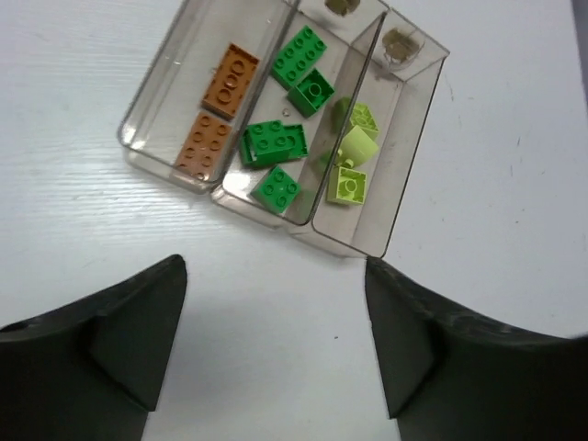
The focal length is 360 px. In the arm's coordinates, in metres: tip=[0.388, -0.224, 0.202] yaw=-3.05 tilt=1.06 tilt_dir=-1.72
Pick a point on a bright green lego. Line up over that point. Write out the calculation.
Bright green lego: pixel (305, 48)
Going straight down, the gripper lands at: (198, 267)
Gap right in the image ≈ 0.092 m
Gap up in the image ≈ 0.217 m
Image right, in the arm's axes = (cos(yaw), sin(yaw)) = (cos(-3.05), sin(-3.05)) = (-0.996, -0.091)
Image up, in the arm's axes = (-sin(yaw), cos(yaw)) = (0.091, -0.996)
Move = gap right · image right + gap up · image up = 0.092 · (-0.996, -0.091) + 0.217 · (0.091, -0.996) = (-0.072, -0.225) m
New position = tip + move = (0.388, -0.224) + (-0.072, -0.225) = (0.316, -0.449) m
Distance to move = √((-0.072)² + (-0.225)²) = 0.236 m
Lined up before the move (within 0.02 m)? 0.236 ≥ 0.02, so no
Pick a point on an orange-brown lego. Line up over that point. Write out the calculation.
Orange-brown lego: pixel (235, 71)
Going straight down, the gripper lands at: (198, 267)
Gap right in the image ≈ 0.023 m
Gap up in the image ≈ 0.179 m
Image right, in the arm's axes = (cos(yaw), sin(yaw)) = (cos(-3.05), sin(-3.05)) = (-0.996, -0.091)
Image up, in the arm's axes = (-sin(yaw), cos(yaw)) = (0.091, -0.996)
Move = gap right · image right + gap up · image up = 0.023 · (-0.996, -0.091) + 0.179 · (0.091, -0.996) = (-0.007, -0.180) m
New position = tip + move = (0.388, -0.224) + (-0.007, -0.180) = (0.381, -0.404) m
Distance to move = √((-0.007)² + (-0.180)²) = 0.180 m
Lined up before the move (within 0.02 m)? 0.180 ≥ 0.02, so no
